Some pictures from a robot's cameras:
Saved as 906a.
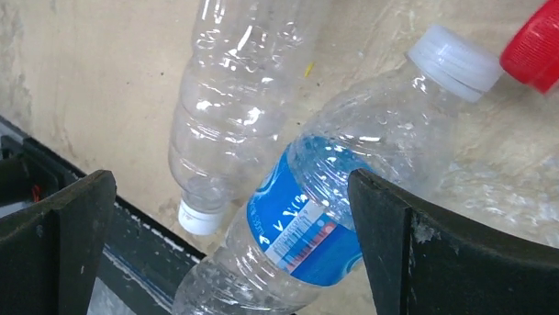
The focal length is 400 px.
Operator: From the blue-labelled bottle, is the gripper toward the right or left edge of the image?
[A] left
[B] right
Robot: [A]
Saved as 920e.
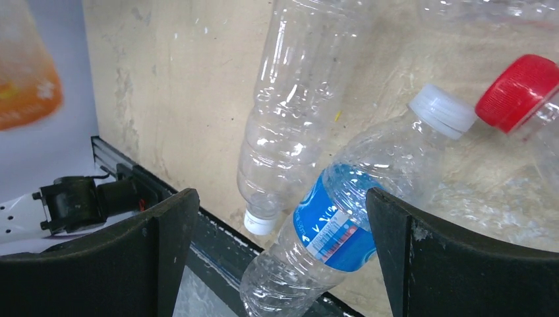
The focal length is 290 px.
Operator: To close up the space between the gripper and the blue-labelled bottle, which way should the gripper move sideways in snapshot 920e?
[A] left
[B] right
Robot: [B]
